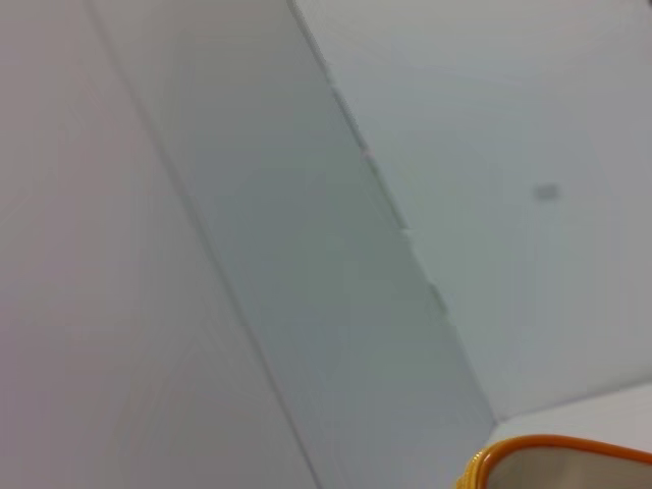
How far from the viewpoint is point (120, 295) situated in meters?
0.485

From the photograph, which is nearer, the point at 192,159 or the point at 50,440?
the point at 50,440

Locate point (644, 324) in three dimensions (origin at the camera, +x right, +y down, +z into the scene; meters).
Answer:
(0.407, 0.097, 0.784)

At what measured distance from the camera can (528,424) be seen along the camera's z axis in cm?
83.1

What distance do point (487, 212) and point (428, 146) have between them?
125 millimetres

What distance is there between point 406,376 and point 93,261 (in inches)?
16.85

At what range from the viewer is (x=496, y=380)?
891 millimetres

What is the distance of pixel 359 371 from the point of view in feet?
2.269

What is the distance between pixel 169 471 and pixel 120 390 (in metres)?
0.069

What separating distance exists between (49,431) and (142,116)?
11.79 inches

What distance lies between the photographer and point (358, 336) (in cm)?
71.8

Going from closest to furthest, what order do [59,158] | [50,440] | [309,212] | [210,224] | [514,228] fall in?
1. [50,440]
2. [59,158]
3. [210,224]
4. [309,212]
5. [514,228]

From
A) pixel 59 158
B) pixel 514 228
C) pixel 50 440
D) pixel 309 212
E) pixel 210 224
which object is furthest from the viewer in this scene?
pixel 514 228

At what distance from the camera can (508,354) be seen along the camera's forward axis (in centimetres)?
87.7

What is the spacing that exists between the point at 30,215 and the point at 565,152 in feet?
2.074

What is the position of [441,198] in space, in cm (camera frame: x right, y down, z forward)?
(17.4, -7.0, 88.5)

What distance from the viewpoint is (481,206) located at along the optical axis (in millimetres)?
860

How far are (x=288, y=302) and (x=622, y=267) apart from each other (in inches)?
17.19

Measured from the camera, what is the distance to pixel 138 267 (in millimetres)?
510

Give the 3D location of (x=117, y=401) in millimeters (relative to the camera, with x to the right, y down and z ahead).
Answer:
(-144, 111, 448)

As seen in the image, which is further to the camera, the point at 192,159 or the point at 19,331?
the point at 192,159

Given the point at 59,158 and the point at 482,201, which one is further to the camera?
the point at 482,201

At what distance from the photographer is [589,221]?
2.613 ft
